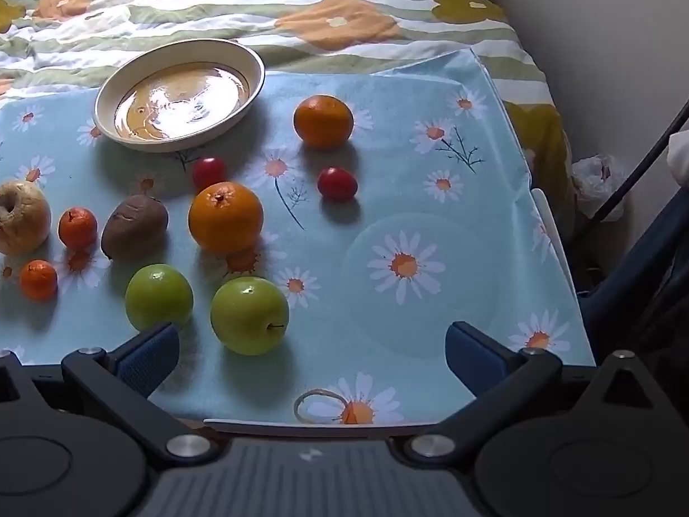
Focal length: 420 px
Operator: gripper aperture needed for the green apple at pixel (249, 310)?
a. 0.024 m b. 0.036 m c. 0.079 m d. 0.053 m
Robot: d. 0.053 m
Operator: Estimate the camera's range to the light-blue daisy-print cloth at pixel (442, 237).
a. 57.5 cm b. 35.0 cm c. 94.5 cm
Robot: b. 35.0 cm
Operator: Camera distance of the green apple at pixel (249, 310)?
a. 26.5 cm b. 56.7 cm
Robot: a. 26.5 cm
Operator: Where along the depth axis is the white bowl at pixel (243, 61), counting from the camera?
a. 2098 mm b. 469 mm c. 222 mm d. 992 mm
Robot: b. 469 mm
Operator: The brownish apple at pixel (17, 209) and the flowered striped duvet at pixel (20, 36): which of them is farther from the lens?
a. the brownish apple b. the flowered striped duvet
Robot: b. the flowered striped duvet
